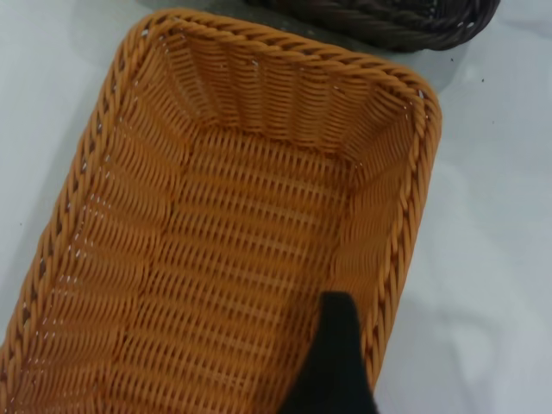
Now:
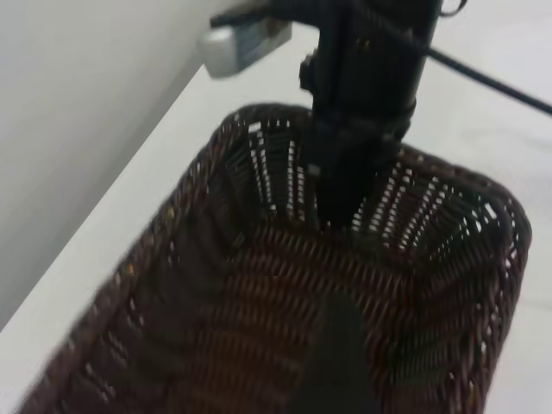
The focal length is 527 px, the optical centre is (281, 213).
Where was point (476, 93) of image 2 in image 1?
out of view
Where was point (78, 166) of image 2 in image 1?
out of view
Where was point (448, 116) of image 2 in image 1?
out of view
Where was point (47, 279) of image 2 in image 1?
out of view
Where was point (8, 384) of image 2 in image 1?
out of view
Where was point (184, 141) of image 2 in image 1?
out of view
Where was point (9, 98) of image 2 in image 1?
out of view
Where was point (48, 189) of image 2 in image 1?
out of view
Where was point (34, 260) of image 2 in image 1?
out of view
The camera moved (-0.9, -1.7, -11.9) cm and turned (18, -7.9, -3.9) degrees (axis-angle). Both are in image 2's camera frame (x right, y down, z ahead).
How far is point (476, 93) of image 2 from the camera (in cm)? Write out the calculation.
In image 1: out of view, so can't triangulate
Estimated depth ≈ 63.1 cm
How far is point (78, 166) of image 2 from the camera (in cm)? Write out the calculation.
In image 1: out of view, so can't triangulate
Estimated depth ≈ 71.2 cm
